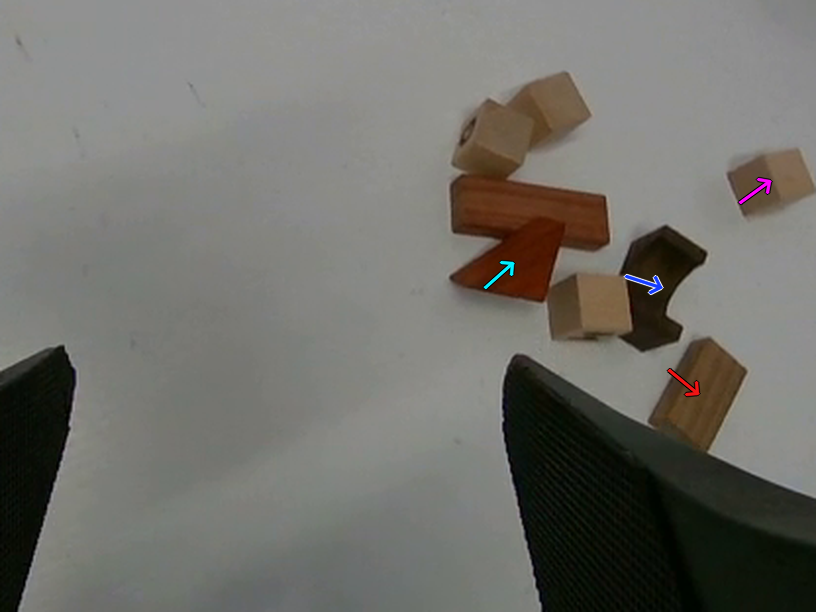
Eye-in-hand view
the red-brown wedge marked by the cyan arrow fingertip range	26 cm
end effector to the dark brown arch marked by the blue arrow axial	19 cm
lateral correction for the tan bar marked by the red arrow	right 21 cm
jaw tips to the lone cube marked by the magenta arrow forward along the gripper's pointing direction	25 cm
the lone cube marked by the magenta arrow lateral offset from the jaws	right 27 cm
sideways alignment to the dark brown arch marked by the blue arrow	right 20 cm
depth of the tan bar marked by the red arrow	41 cm
